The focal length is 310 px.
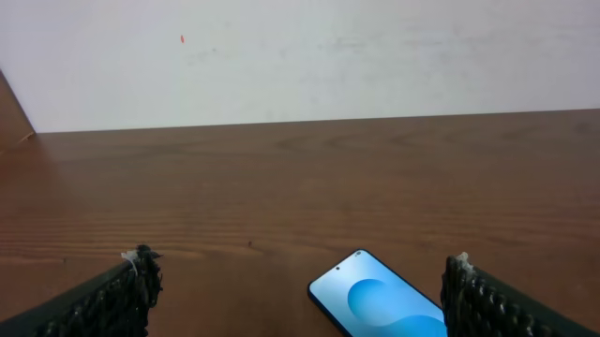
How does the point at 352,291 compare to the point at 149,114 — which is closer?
the point at 352,291

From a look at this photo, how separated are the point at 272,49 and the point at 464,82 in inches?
14.44

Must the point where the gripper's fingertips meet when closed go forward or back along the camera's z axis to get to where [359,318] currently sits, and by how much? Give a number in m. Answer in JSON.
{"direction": "forward", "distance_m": 0.149}

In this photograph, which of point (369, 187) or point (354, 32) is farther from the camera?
point (354, 32)

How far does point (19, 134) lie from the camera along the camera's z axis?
1.958 ft

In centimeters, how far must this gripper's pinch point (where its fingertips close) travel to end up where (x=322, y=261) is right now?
22.0

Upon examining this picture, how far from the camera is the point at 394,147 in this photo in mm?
503

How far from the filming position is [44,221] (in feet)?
1.246

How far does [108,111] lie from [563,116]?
2.918 feet

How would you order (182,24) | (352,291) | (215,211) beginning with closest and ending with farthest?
(352,291) → (215,211) → (182,24)

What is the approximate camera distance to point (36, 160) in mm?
521

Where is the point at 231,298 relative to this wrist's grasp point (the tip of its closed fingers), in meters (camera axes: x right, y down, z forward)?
(-0.064, 0.084, 0.180)

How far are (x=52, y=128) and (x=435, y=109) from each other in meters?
0.776

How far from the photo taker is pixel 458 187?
0.402m

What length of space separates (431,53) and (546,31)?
0.652ft

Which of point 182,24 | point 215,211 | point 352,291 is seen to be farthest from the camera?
point 182,24

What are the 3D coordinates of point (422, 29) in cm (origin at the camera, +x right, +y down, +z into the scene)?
(20.8, -24.3, 52.7)

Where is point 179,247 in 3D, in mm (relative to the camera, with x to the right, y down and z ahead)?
(-134, 86, 331)

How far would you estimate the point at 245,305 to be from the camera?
0.268 metres

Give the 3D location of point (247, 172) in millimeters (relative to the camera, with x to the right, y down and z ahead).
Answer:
(-83, 6, 456)

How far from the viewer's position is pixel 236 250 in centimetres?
32.4

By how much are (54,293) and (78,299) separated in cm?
30.0

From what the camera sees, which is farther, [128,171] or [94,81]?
[94,81]

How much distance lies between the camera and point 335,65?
55.8 centimetres

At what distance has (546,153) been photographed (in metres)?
0.465

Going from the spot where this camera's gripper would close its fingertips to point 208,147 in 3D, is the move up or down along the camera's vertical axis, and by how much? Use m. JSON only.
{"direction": "up", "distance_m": 0.071}

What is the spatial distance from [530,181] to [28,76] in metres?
0.858
